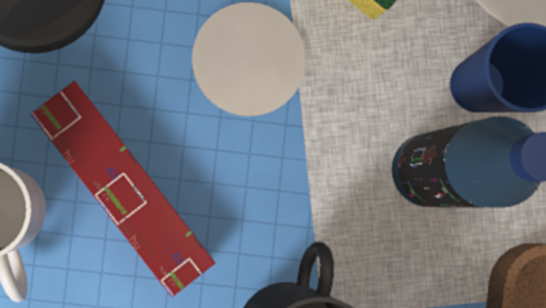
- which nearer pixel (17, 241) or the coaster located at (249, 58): pixel (17, 241)
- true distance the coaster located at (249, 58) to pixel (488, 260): 0.261 m
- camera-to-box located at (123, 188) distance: 0.545 m
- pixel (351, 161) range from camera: 0.620 m
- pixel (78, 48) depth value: 0.580 m
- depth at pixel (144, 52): 0.592 m
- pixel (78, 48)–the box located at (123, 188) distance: 0.127 m
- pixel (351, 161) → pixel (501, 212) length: 0.134 m
